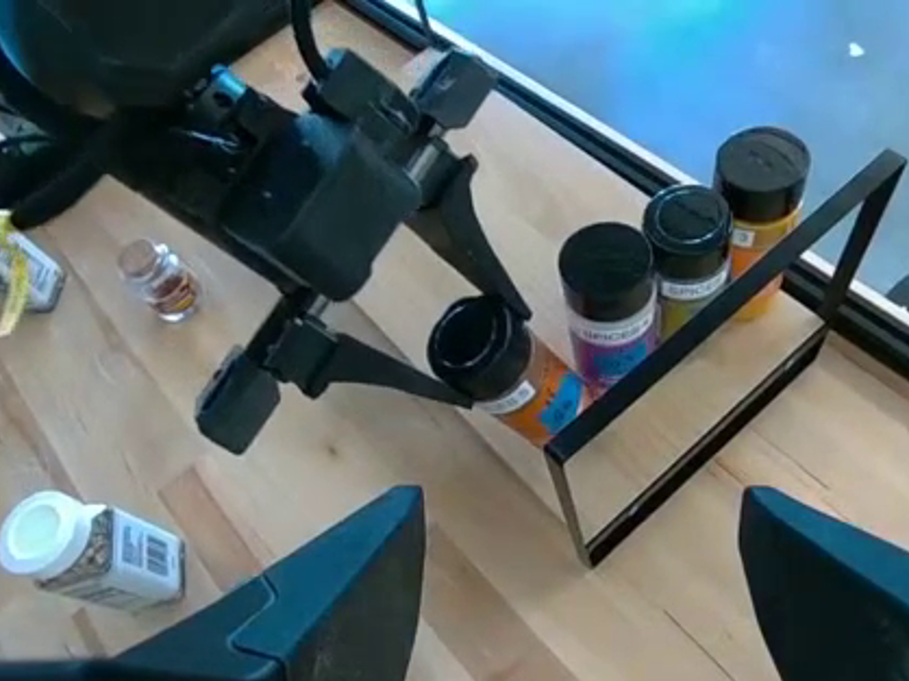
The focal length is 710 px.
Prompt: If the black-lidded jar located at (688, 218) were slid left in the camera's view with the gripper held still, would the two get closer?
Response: Yes

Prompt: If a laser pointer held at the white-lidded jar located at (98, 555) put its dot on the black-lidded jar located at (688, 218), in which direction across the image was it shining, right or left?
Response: Right

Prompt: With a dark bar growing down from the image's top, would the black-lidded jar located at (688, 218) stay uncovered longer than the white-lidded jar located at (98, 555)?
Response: No

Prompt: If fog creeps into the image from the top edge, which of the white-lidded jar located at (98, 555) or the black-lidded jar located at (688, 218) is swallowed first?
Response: The black-lidded jar

